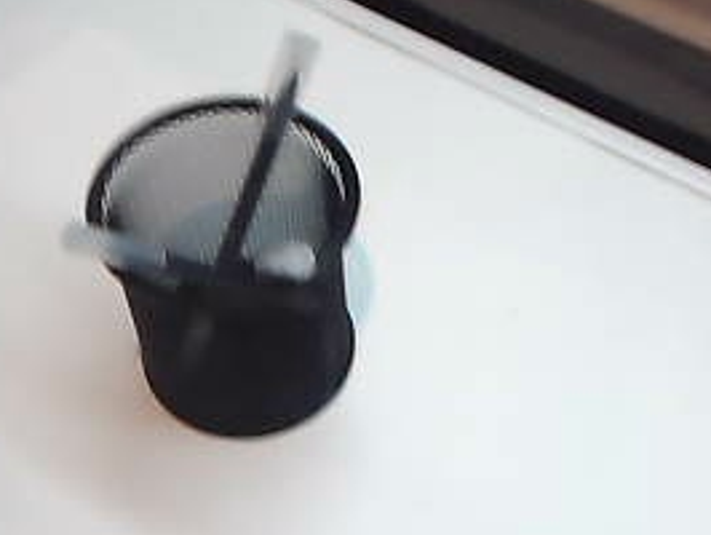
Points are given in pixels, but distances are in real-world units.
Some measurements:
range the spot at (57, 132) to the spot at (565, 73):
235 mm
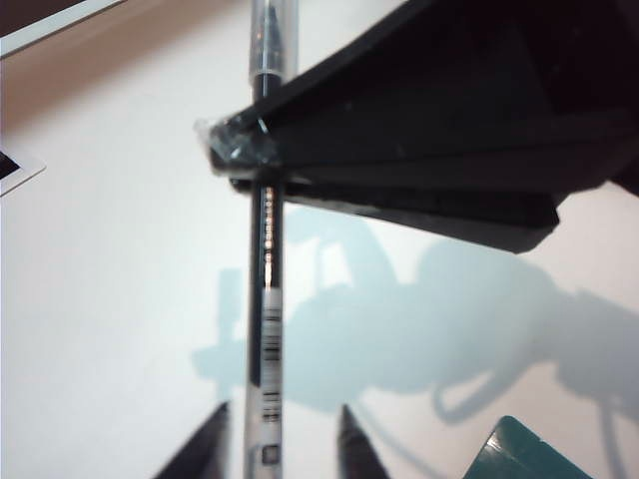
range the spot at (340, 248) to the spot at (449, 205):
194 mm
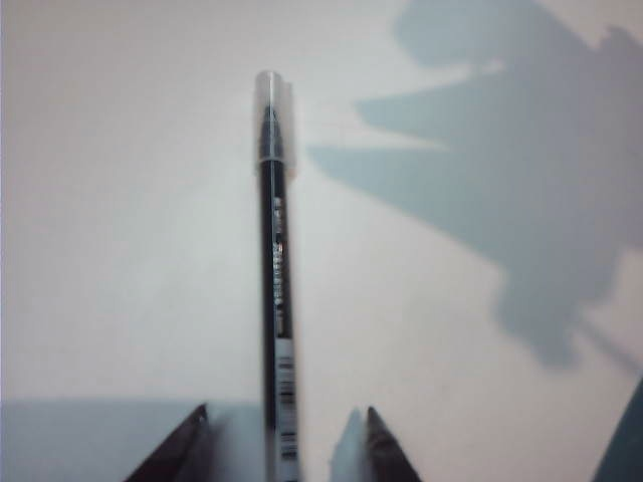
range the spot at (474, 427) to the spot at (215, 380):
64 mm
